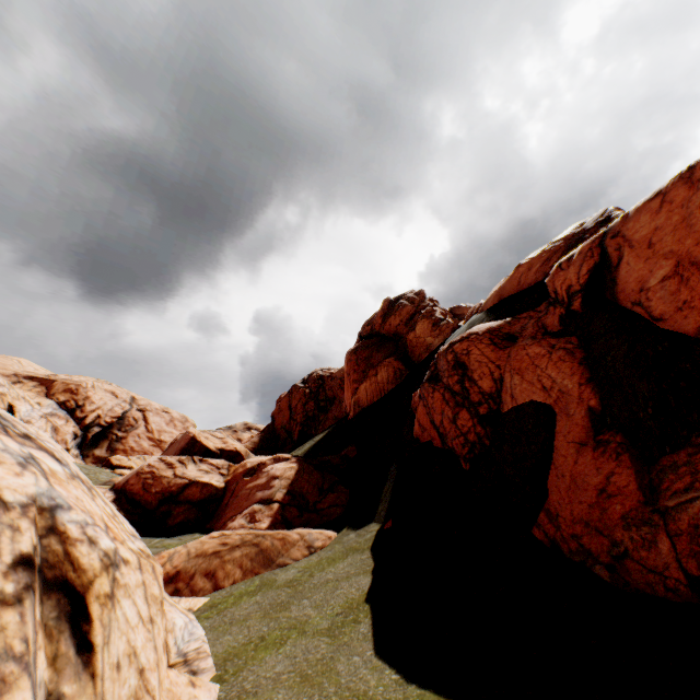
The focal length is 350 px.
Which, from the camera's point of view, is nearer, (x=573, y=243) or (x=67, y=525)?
(x=67, y=525)

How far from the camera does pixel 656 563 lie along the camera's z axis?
21.0 feet

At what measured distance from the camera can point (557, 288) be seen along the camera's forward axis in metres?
11.2

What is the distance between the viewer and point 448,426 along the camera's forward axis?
12.9 metres

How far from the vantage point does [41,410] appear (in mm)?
50281

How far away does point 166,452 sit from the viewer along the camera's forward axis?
27109 mm

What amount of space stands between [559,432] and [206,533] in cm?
1813

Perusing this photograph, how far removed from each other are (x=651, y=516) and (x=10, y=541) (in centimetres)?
973

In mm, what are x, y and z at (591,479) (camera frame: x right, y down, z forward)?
(5405, 2905, 7844)

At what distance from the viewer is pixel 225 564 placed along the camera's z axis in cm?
1169

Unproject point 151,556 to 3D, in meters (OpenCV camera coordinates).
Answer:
(-3.76, 3.90, 6.62)

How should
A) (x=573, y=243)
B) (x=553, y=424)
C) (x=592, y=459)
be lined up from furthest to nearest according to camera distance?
(x=573, y=243) > (x=553, y=424) > (x=592, y=459)

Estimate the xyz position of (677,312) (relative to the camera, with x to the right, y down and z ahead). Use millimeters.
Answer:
(7345, -846, 7848)

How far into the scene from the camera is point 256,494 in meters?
18.6

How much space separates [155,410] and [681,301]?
3042 inches

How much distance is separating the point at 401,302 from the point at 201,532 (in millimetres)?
22083

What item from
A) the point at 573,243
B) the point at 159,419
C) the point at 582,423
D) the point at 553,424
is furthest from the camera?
the point at 159,419

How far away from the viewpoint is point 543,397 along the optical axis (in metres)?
10.2

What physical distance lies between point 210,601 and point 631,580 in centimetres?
1067

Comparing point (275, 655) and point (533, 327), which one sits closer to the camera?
point (275, 655)

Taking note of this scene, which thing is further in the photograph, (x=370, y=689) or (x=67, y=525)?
(x=370, y=689)

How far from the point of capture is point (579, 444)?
856cm

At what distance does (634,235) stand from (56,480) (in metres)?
13.0
